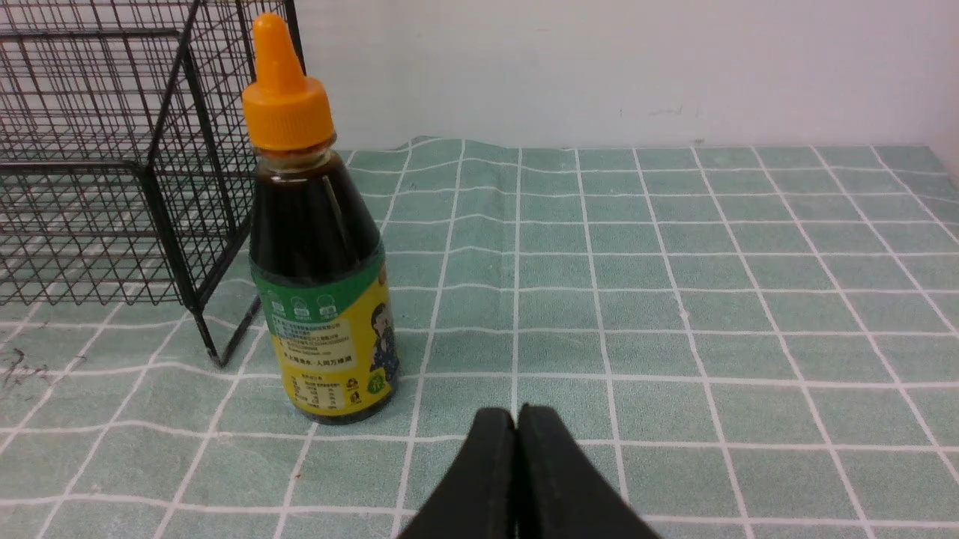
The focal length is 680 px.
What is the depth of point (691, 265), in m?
0.433
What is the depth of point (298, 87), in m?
0.250
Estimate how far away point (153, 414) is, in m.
0.323
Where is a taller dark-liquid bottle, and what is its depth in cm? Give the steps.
Position in the image: (319, 247)
Opposite edges: (254, 40), (362, 416)
Apparent size = sqrt((362 - 254)**2 + (416 - 40)**2) = 391 px
Actual size ~ 16.8 cm
Depth = focal length * actual size / apparent size = 680 * 16.8 / 391 = 29.2 cm
